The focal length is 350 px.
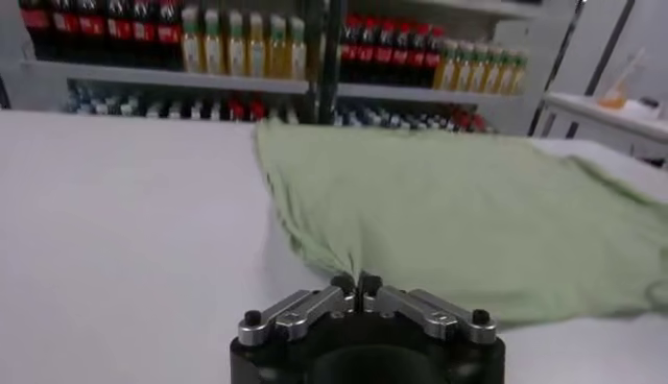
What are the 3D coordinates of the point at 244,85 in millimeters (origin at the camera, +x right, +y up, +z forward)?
(-317, 399, 1220)

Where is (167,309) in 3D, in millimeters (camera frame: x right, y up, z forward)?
(-125, -84, 256)

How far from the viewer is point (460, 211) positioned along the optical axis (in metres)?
0.428

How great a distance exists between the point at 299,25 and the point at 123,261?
114.0cm

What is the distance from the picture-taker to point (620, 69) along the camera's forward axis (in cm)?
229.6

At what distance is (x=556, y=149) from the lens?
2.358ft

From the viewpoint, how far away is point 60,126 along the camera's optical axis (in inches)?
19.32

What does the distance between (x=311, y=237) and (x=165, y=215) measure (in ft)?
0.502

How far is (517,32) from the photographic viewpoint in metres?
1.588

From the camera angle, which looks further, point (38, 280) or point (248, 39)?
point (248, 39)

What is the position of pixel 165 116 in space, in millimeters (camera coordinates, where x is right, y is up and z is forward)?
(-618, 297, 1255)

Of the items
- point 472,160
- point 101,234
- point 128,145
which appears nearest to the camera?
point 101,234

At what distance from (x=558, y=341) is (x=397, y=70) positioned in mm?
1271

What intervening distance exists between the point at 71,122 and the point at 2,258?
0.998 feet

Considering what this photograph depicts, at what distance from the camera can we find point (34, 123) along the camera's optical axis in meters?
0.489

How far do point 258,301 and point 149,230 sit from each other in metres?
0.139

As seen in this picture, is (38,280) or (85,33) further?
(85,33)

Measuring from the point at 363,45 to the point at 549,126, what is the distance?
83.8cm

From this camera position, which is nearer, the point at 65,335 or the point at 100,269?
the point at 65,335

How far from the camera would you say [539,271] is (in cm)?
33.8

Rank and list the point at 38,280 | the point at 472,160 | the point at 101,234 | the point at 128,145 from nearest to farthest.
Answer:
1. the point at 38,280
2. the point at 101,234
3. the point at 128,145
4. the point at 472,160

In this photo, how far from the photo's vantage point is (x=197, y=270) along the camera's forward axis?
293 mm

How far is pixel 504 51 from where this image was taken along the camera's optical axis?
1.437 meters
